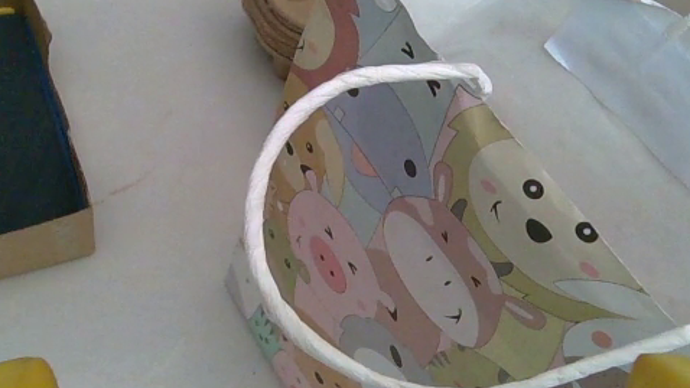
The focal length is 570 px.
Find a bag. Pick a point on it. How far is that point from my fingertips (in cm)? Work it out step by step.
Where the fingertips would meet: pixel (340, 386), depth ≈ 9.4 cm
Bag: pixel (448, 319), depth ≈ 18.9 cm
Ahead = object depth − fingertip depth = 18.9 − 9.4 = 9.5 cm
Right of the fingertips ≈ 3.7 cm
Down from the fingertips ≈ 1.3 cm
Distance = √(ahead² + right² + down²) = √(9.5² + 3.7² + 1.3²) = 10.3 cm
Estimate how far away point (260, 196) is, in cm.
12.0
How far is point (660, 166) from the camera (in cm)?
25.0
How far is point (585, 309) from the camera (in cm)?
14.6
